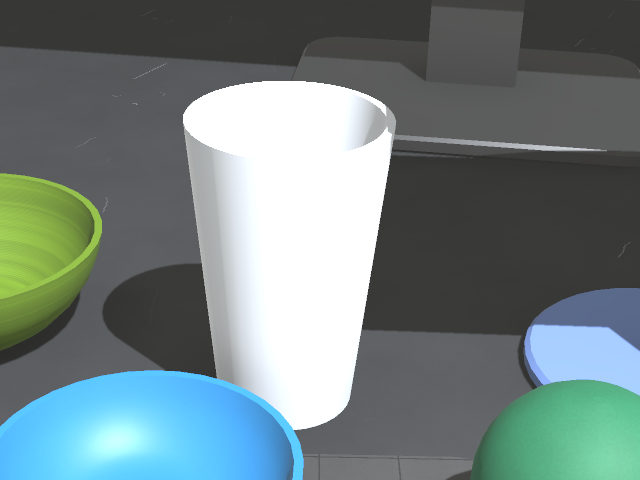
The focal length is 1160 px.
**Can you measure the cup @ 288,234 to the spot at 394,154, in centimetres? Roughly is fine. Spell it out.**
Twenty-eight centimetres.

**Find the real distance, not the image one, between the spot at 409,90 and the spot at 365,349. (in centimetres) Roughly is fine. Spell it out.**
Twenty-seven centimetres.

**I'd like the distance from the camera to the cup @ 288,234. (in centimetres) Roughly is fine. Spell it out.**
Thirty-seven centimetres.

**What is the depth value of the spot at 1,441, in centimetres? Roughly is fine. Spell it out.**
Thirty-seven centimetres.

**how far away is the spot at 209,362 from the spot at 62,207
(in centimetres) Roughly is fine. Spell it out.**
Ten centimetres.

**The spot at 62,207 and the spot at 394,154: how much farther off is the second one, in centimetres? Roughly is fine. Spell it out.**
Fifteen centimetres.

**What's the as-the-crow-flies distance from the spot at 1,441 to the spot at 450,123, in centimetres? Roughly is fine. Spell it out.**
Thirty-six centimetres.

**What is the depth value of the spot at 209,362, in centimetres? Roughly is fine. Spell it out.**
Forty-six centimetres.

